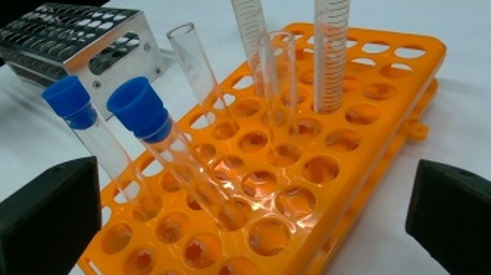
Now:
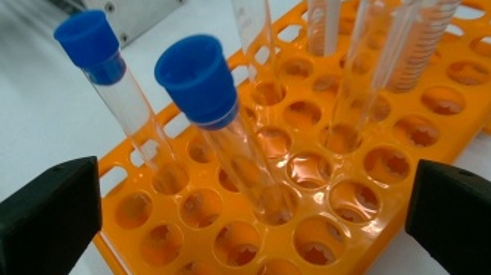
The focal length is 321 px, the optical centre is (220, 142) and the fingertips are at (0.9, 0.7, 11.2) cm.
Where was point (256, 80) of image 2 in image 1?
[214, 122]
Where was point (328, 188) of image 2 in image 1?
[274, 195]
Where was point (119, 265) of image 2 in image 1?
out of view
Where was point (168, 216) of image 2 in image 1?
[144, 238]
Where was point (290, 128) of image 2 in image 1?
[242, 153]
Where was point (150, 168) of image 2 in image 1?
[130, 202]
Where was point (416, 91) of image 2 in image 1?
[341, 111]
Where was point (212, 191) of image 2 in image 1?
[180, 213]
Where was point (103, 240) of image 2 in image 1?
[91, 267]
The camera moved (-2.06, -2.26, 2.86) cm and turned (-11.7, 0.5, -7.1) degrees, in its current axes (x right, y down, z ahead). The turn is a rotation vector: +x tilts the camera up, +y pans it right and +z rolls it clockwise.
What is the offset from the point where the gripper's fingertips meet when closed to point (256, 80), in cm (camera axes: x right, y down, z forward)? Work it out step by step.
In image 1: (214, 122)
Lens distortion: small
Corrected for the turn = (214, 122) rotated by (11.7, -0.5, 7.1) degrees = (218, 54)
Disparity in x = 218 − 256 = -38 px
Pixels from centre = 218 − 220 = -2 px
Depth = (focal length × move right − pixels from centre × move ahead) ÷ disparity = (321 × (-2.06) − (-2) × 2.86) ÷ (-38) = (-661.26 − (-5.72)) ÷ (-38) = -655.54 ÷ (-38) = 17.3 cm
Right of the camera = (x − centre x) × depth ÷ focal length = (256 − 220) × 17.3 ÷ 321 = 1.9 cm
Down from the camera = (y − centre y) × depth ÷ focal length = (80 − 142) × 17.3 ÷ 321 = -3.3 cm
From the fingertips = (right, down, depth) − fingertips = (1.9, -3.3, 17.3) − (0.9, 0.7, 11.2) = (1.0, -4.0, 6.1) cm
Between the fingers? no
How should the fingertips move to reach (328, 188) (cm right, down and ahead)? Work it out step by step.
In image 1: (274, 195)
Lens distortion: small
Corrected for the turn = (274, 195) rotated by (11.7, -0.5, 7.1) degrees = (268, 135)
Disparity in x = 268 − 328 = -60 px
Pixels from centre = 268 − 220 = 48 px
Depth = (focal length × move right − pixels from centre × move ahead) ÷ disparity = (321 × (-2.06) − 48 × 2.86) ÷ (-60) = (-661.26 − 137.28) ÷ (-60) = -798.54 ÷ (-60) = 13.3 cm
Right of the camera = (x − centre x) × depth ÷ focal length = (328 − 220) × 13.3 ÷ 321 = 4.5 cm
Down from the camera = (y − centre y) × depth ÷ focal length = (188 − 142) × 13.3 ÷ 321 = 1.9 cm
From the fingertips = (right, down, depth) − fingertips = (4.5, 1.9, 13.3) − (0.9, 0.7, 11.2) = (3.6, 1.2, 2.1) cm
Between the fingers? no
